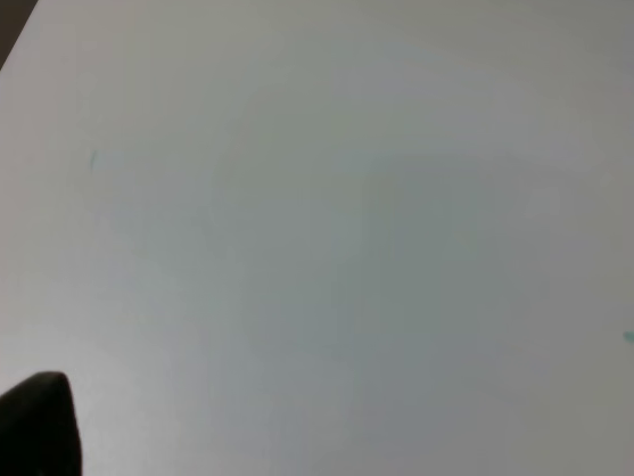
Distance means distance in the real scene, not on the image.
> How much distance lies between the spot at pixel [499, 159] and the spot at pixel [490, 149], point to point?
1.0 centimeters.
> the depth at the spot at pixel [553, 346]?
38.3 centimeters.
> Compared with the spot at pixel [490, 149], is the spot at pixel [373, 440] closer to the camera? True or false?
True.
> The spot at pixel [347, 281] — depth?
39.0 centimeters.
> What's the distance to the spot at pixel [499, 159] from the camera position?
45.2 centimeters.
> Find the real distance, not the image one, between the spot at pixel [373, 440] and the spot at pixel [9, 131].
28.2 centimeters.
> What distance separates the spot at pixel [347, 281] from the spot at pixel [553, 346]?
11.9 centimeters.
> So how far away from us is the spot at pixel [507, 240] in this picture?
41.8 centimeters.
